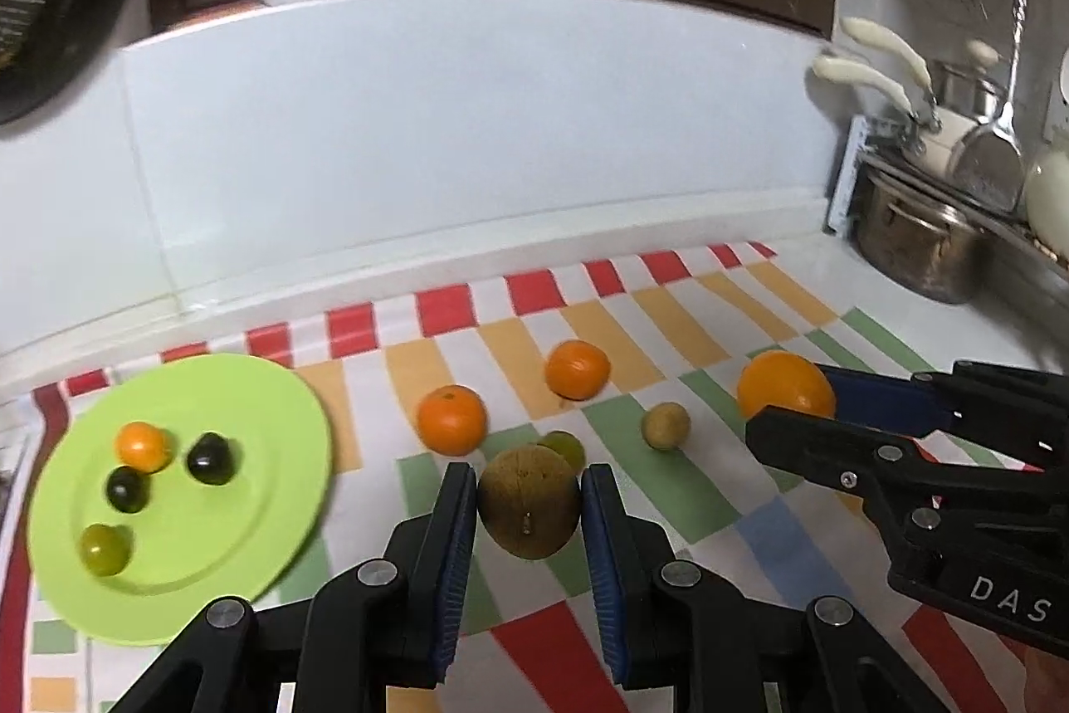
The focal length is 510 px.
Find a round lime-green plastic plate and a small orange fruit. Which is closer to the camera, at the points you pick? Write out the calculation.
Round lime-green plastic plate: at (203, 544), depth ≈ 21.8 cm
Small orange fruit: at (448, 420), depth ≈ 27.3 cm
Compare the depths: 21.8 < 27.3
Closer to the camera: round lime-green plastic plate
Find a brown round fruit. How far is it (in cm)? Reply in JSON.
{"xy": [526, 487], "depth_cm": 11.5}
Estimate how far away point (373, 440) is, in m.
0.29
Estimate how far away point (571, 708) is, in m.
0.17
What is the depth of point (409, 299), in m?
0.39
